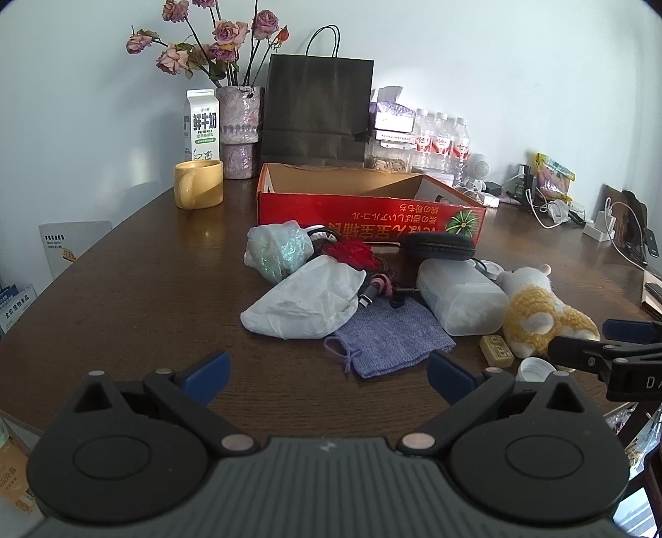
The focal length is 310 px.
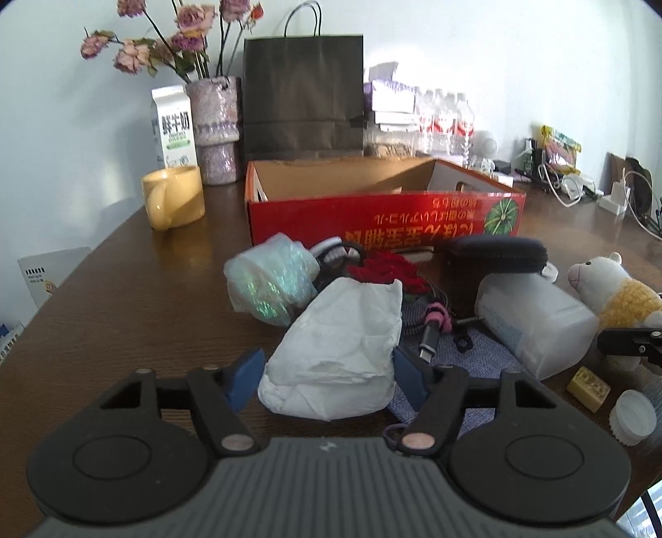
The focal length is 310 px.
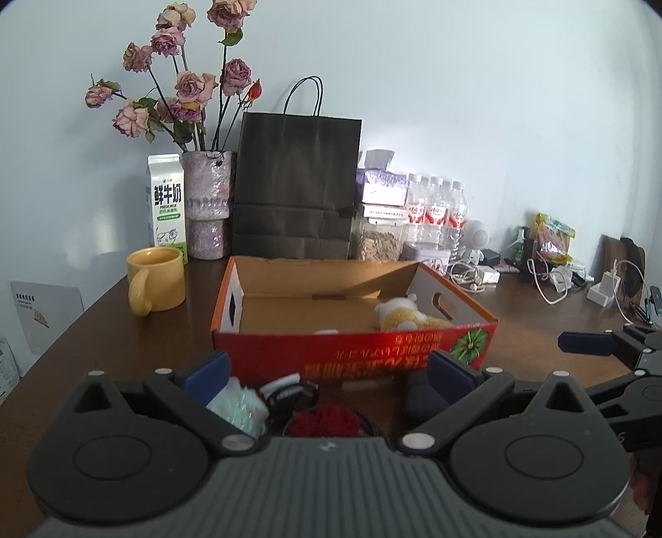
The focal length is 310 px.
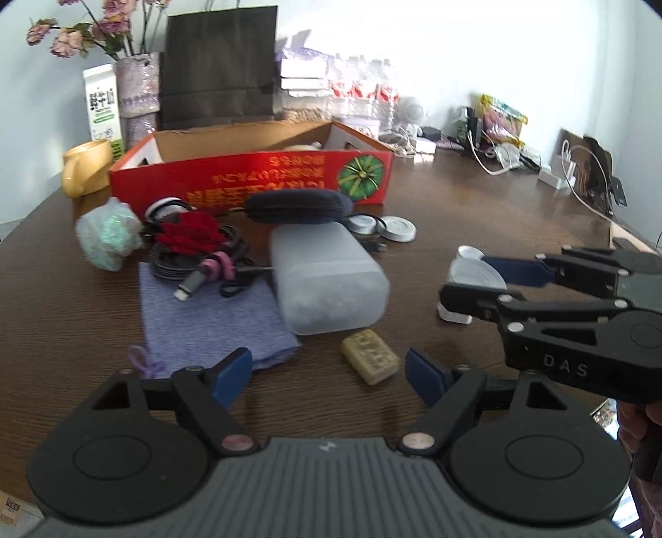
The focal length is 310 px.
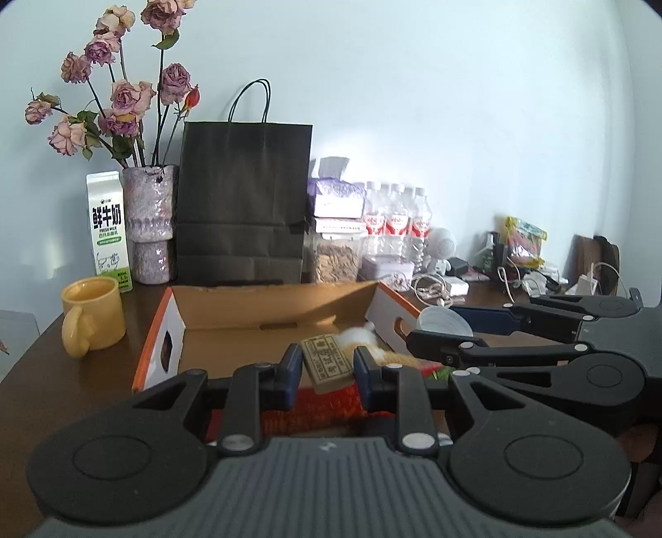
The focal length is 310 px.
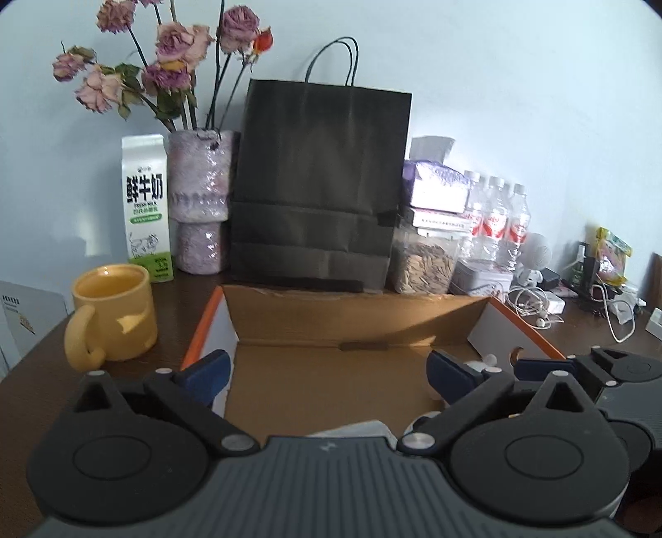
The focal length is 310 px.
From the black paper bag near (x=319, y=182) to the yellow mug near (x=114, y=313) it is 33.6 cm.
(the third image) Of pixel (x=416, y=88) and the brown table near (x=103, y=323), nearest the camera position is the brown table near (x=103, y=323).
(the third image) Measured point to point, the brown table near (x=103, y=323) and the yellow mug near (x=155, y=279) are 11.0 cm apart.
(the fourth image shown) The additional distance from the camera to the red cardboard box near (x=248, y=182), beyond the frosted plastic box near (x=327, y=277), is 13.7 cm.
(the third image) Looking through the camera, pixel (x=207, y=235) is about 64.0 cm away.
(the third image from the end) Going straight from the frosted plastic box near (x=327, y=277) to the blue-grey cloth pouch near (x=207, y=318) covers 8.7 cm.
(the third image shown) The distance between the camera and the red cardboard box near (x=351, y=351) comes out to 30.3 cm.
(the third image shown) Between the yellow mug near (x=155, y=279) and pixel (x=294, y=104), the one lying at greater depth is pixel (x=294, y=104).
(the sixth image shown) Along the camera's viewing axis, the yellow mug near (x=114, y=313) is 24.6 cm out.
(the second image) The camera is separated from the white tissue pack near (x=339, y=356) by 14.4 cm.
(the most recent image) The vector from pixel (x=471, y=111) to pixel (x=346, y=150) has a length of 29.6 cm.
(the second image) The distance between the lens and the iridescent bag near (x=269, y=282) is 20.0 cm.
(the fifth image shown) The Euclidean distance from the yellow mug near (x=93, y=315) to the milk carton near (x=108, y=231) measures 21.9 cm.
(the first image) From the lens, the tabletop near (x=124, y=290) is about 28.0 cm away.
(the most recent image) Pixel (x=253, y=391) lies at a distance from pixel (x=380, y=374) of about 13.1 cm.
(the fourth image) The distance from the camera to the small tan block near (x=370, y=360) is 17.4 cm.
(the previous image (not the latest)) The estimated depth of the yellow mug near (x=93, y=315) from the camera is 31.9 cm.
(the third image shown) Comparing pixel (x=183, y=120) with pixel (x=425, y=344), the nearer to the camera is pixel (x=425, y=344).
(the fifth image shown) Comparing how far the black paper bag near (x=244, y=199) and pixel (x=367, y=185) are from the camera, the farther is pixel (x=367, y=185).
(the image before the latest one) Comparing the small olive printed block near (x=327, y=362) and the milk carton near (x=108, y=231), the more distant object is the milk carton.
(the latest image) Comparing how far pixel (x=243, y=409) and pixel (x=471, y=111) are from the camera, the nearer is pixel (x=243, y=409).
